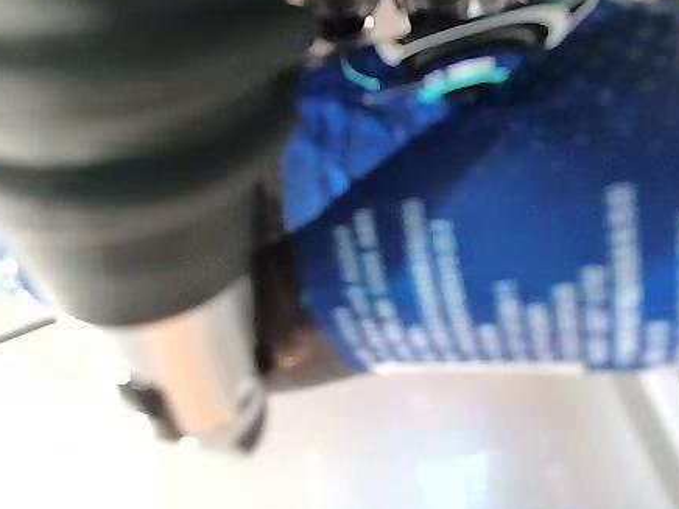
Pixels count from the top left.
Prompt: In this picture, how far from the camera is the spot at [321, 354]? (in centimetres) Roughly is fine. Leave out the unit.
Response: 9

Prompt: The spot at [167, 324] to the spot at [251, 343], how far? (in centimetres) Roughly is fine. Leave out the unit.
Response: 2

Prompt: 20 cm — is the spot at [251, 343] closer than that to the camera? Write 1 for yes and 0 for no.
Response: 1

